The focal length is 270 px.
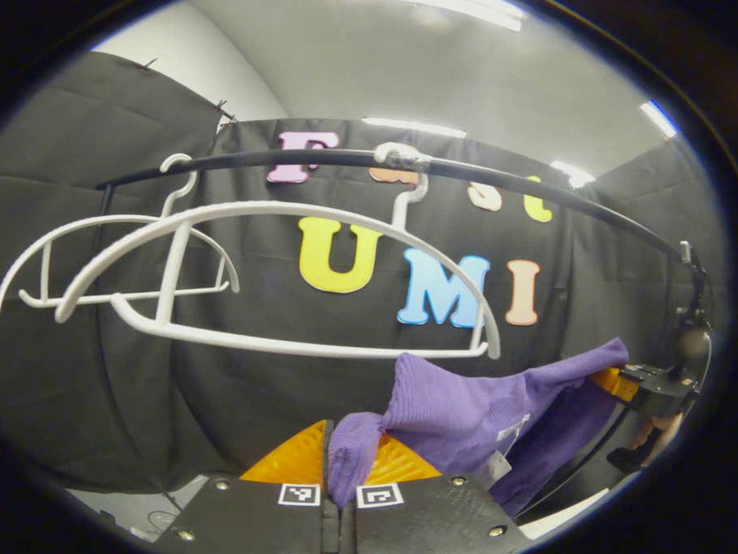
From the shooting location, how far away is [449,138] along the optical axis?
1.142 m

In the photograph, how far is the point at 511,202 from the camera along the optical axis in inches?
42.30

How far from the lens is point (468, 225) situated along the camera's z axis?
3.475 feet

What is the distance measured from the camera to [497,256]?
1.036m

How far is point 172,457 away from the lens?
63.4 centimetres

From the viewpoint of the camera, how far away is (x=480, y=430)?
14.4cm

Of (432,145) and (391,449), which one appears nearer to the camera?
(391,449)

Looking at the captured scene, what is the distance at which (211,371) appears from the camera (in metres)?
0.849

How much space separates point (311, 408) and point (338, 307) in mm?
476

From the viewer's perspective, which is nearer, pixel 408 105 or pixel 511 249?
pixel 511 249

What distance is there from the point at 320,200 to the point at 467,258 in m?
0.669

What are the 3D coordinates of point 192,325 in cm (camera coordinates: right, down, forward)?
(-70.2, 21.8, 85.8)

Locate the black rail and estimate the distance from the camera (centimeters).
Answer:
(503,181), 20.8 centimeters

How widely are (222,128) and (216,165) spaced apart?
1.327m

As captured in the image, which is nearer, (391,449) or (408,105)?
(391,449)

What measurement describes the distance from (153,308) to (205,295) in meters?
0.233

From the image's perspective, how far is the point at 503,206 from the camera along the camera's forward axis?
3.515 ft

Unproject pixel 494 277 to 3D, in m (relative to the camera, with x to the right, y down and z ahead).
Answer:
(0.534, -0.001, 1.022)
